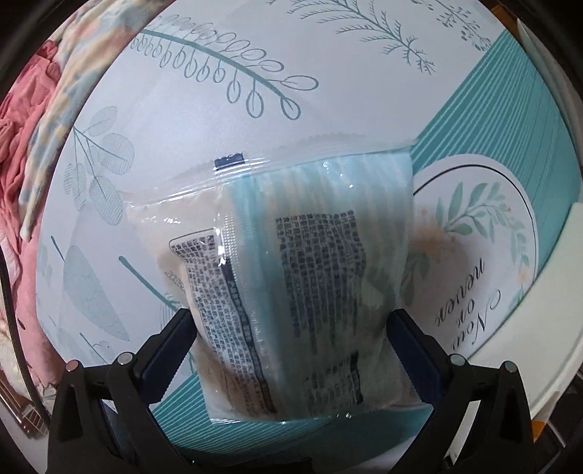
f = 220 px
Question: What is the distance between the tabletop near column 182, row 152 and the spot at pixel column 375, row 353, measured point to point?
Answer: The straight-line distance between the tabletop near column 182, row 152 and the spot at pixel column 375, row 353 is 0.139 metres.

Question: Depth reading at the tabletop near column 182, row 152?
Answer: The camera depth at the tabletop near column 182, row 152 is 0.095 metres.

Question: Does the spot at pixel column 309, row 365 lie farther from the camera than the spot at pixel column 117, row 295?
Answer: Nope.

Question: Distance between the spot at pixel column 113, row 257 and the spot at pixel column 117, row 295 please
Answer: Measured point to point, the spot at pixel column 113, row 257 and the spot at pixel column 117, row 295 are 0.026 metres apart.

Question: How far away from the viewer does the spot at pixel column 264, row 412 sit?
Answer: The spot at pixel column 264, row 412 sits 0.096 metres from the camera.

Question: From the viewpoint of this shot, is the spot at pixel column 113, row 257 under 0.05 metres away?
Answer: Nope.

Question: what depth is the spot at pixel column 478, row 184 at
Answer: The estimated depth of the spot at pixel column 478, row 184 from the camera is 0.093 metres.

